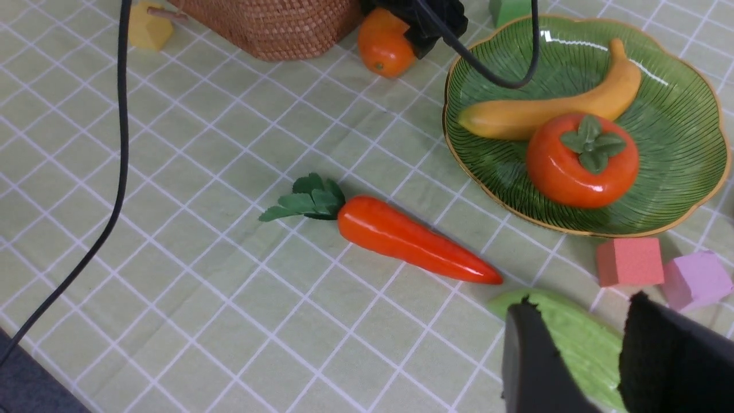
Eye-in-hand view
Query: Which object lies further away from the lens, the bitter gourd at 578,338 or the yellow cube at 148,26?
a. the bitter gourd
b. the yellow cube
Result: b
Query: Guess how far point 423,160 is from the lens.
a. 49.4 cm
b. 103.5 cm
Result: a
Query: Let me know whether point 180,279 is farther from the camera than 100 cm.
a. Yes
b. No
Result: b
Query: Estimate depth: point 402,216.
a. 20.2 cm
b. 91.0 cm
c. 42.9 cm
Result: c
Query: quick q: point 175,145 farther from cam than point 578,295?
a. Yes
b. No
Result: a
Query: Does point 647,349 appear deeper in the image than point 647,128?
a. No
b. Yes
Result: a
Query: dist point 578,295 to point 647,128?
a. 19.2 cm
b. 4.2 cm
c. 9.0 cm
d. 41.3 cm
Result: a
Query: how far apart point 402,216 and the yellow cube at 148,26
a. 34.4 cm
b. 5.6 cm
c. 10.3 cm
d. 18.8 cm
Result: a
